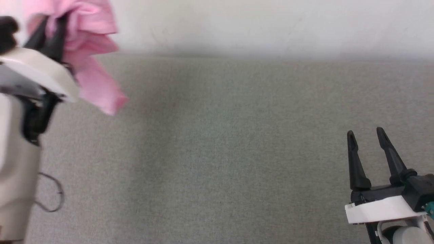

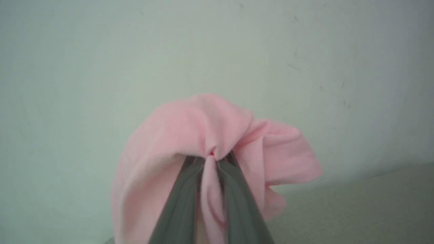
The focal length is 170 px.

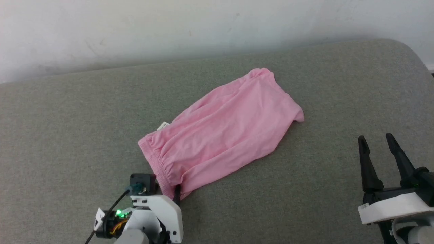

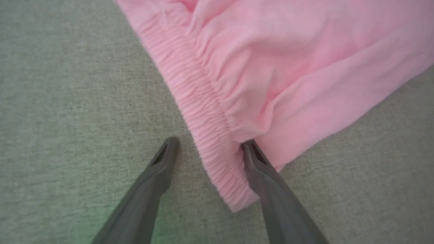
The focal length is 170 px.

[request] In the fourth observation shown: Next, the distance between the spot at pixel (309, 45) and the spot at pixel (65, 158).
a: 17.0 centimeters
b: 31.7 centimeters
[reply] a: 17.0 centimeters
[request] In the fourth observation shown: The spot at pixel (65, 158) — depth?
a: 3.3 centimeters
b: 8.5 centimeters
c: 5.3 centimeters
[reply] b: 8.5 centimeters
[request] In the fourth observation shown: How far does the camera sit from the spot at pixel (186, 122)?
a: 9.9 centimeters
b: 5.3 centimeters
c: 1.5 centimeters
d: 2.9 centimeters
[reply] a: 9.9 centimeters
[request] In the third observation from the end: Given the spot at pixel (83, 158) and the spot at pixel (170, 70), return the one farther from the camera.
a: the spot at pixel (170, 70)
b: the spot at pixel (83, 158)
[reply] b: the spot at pixel (83, 158)
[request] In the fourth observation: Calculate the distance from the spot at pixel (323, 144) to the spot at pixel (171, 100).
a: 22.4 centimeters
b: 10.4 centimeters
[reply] b: 10.4 centimeters
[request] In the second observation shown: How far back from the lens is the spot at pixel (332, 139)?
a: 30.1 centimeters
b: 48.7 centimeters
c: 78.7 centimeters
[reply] b: 48.7 centimeters
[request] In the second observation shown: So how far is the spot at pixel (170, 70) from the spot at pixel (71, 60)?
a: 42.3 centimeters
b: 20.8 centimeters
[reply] b: 20.8 centimeters
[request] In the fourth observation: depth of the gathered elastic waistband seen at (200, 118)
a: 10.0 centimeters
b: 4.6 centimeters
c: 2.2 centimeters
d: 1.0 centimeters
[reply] a: 10.0 centimeters
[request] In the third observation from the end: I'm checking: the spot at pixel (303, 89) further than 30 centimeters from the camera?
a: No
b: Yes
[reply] b: Yes
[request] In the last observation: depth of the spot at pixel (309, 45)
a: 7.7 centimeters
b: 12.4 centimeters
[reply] b: 12.4 centimeters
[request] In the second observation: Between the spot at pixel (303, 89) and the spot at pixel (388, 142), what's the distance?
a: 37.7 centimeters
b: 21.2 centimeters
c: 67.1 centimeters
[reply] a: 37.7 centimeters
